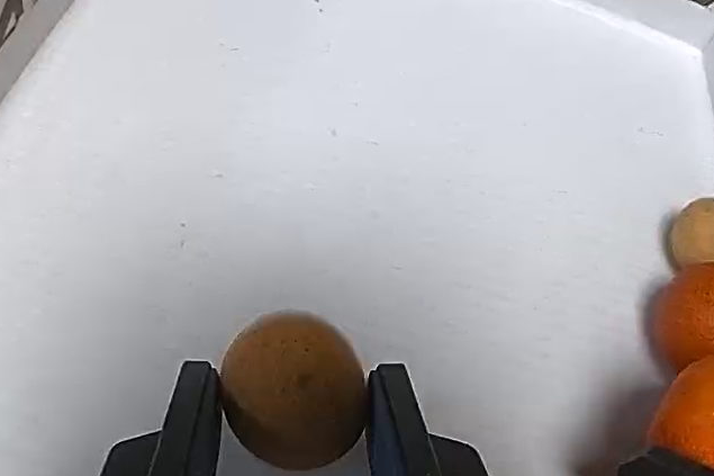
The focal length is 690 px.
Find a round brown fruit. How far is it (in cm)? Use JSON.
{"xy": [294, 404], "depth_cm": 10.9}
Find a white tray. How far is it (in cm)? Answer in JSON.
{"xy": [299, 72], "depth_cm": 19.9}
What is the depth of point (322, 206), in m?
0.176
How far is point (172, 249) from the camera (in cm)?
16.5
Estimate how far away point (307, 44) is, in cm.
20.6
